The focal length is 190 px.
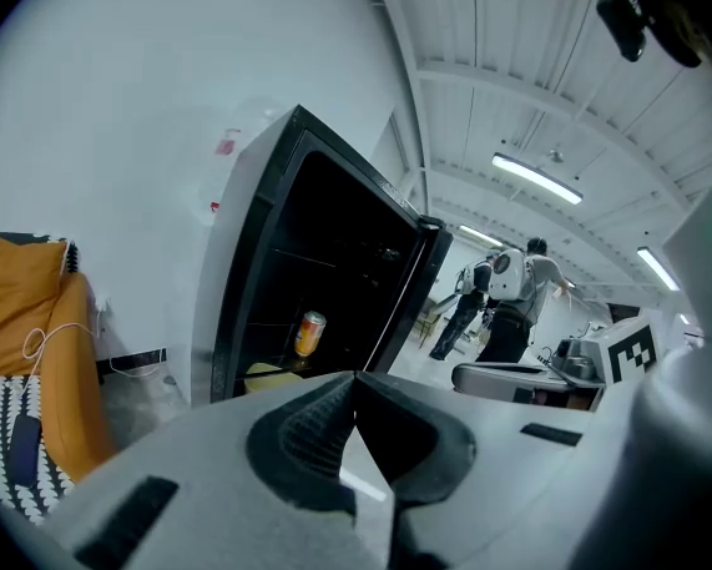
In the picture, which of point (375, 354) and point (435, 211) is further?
point (435, 211)

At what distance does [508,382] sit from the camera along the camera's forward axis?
13.2 cm

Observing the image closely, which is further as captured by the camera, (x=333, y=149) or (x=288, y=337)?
(x=288, y=337)

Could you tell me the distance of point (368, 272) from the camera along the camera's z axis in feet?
1.592

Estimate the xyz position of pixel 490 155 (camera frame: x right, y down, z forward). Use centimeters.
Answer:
(194.5, -185.0, 203.6)

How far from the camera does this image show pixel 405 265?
1.406 feet

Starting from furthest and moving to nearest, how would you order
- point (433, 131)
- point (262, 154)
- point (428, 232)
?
point (433, 131) → point (428, 232) → point (262, 154)

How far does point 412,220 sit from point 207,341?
1.402 ft

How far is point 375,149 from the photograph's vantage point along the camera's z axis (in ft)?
6.666

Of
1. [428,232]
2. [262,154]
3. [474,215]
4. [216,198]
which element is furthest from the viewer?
[474,215]

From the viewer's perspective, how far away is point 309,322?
1.566 feet

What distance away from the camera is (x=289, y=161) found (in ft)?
0.561

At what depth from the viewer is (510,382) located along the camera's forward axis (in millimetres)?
131

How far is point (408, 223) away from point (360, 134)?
1476 millimetres

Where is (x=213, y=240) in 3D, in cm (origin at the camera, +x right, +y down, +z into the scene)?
(-28.7, -9.0, 32.0)

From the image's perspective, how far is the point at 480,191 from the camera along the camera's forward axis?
9.932ft

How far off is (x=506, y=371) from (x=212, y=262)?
17.81 inches

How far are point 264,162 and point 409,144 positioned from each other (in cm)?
314.5

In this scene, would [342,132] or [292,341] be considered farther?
[342,132]

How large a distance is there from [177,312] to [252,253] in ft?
2.243

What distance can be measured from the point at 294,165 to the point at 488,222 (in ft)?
17.070

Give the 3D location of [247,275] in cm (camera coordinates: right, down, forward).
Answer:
(-12.1, -1.1, 19.2)

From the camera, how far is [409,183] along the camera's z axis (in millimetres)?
3185
